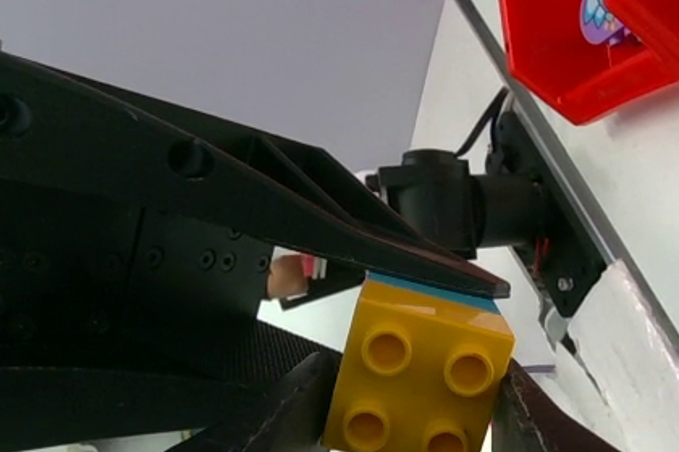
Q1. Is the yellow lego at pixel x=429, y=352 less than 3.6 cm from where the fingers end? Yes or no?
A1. yes

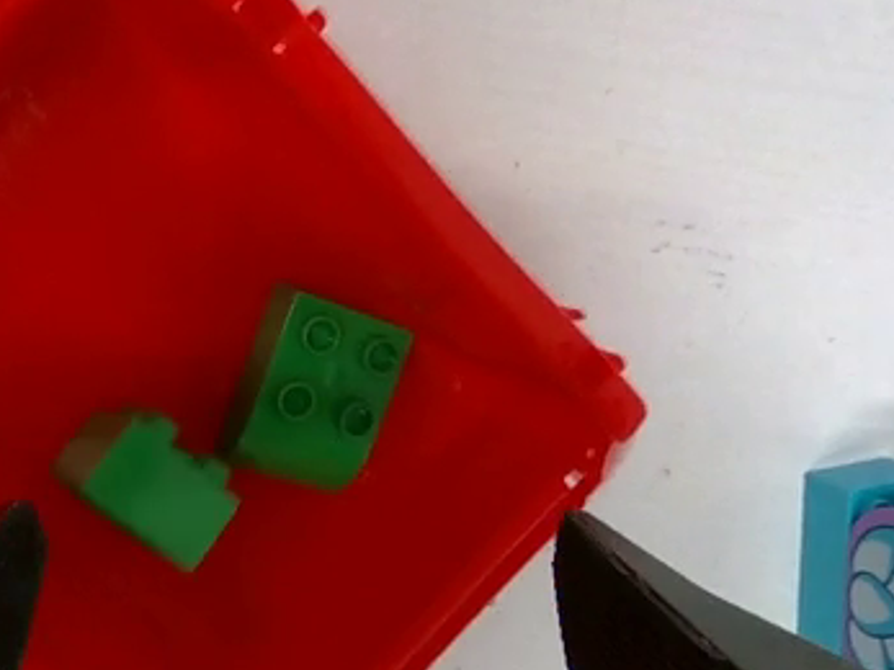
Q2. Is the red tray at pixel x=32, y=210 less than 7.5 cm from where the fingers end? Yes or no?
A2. no

